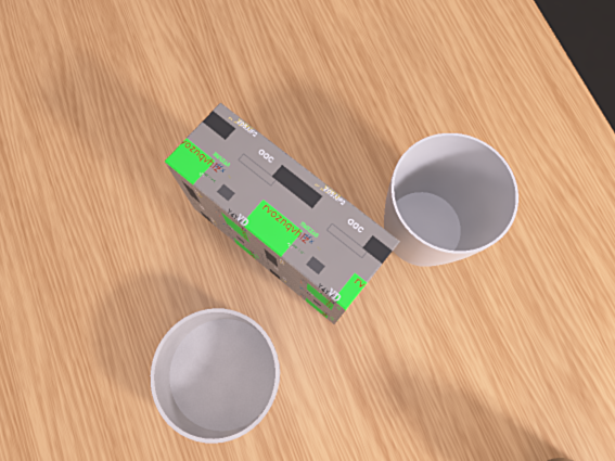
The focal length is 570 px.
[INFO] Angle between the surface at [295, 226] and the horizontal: 0°
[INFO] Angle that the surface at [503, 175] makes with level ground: 88°
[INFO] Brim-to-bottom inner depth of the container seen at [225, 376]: 0.04 metres
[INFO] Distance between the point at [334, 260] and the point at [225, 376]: 0.13 metres
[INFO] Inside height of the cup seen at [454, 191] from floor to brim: 0.09 metres
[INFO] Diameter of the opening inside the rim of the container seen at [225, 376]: 0.07 metres
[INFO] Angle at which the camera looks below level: 76°
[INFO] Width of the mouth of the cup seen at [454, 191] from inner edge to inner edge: 0.07 metres
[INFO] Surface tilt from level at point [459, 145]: 88°
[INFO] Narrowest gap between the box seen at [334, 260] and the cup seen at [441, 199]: 0.01 metres
